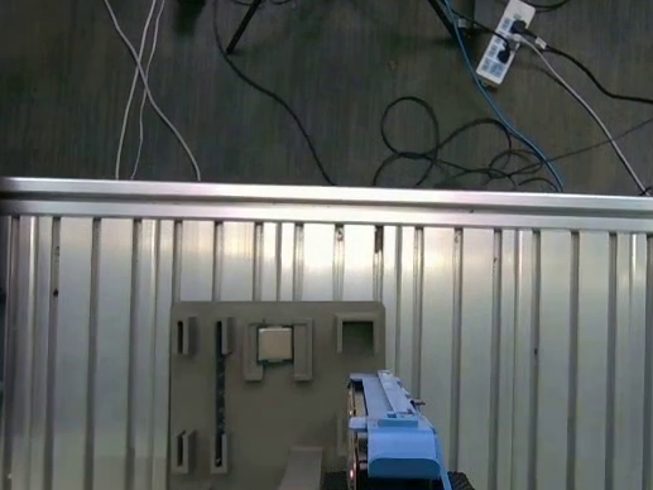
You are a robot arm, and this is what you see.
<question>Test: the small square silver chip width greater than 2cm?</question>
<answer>Yes.</answer>
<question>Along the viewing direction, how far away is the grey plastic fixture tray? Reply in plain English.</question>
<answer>That's 48.6cm.</answer>
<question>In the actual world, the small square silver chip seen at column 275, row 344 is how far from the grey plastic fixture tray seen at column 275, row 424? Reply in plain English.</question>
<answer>Straight line: 7.9cm.</answer>
